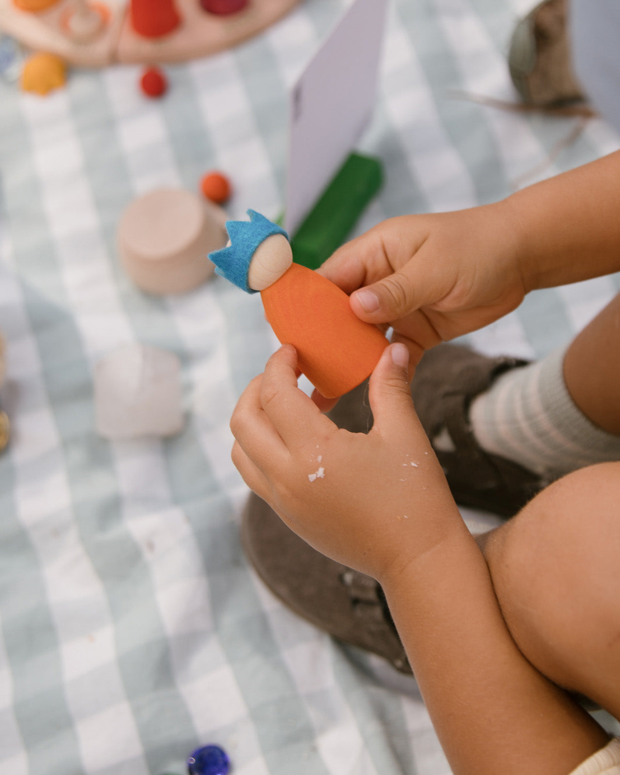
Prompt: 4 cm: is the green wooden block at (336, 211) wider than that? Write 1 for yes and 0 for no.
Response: 0

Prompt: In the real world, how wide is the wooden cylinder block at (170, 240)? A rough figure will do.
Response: approximately 5 cm

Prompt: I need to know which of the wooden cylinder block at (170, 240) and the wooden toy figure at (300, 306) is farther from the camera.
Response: the wooden cylinder block

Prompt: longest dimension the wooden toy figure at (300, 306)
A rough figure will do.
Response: approximately 7 cm

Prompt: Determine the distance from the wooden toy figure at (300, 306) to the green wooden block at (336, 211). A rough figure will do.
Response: approximately 17 cm

